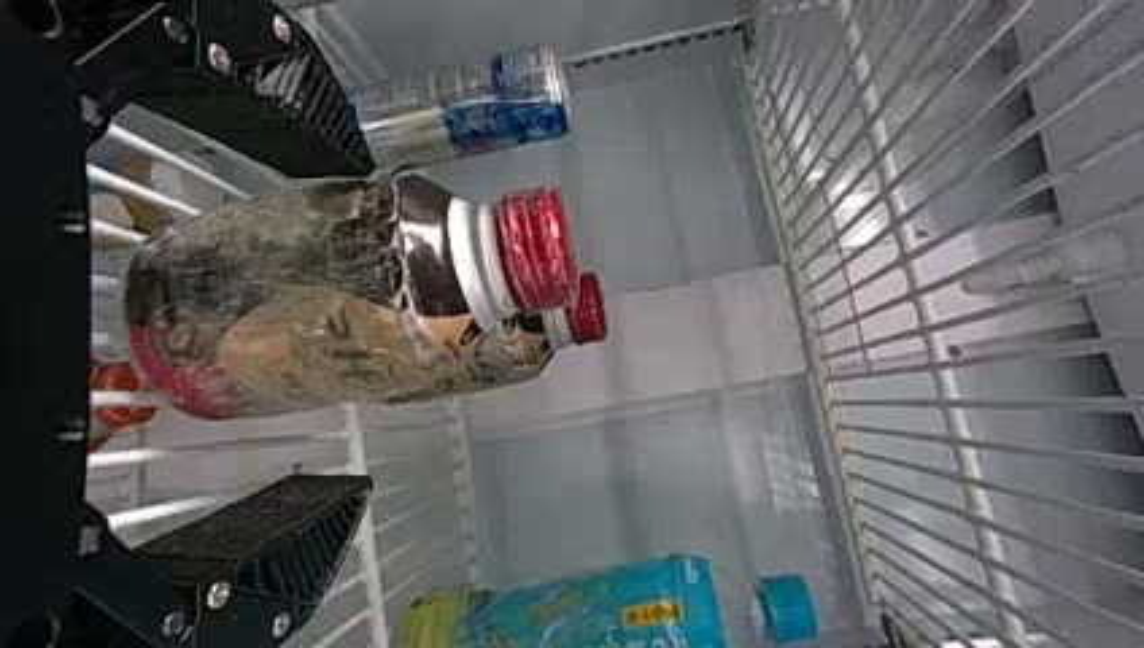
Query: which is tinier in reality, the red cap at (535, 230) or the bottle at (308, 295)?
Result: The red cap
Query: If you use the red cap at (535, 230) as a reference, is the bottle on the left or the right in the photo?
Result: Left
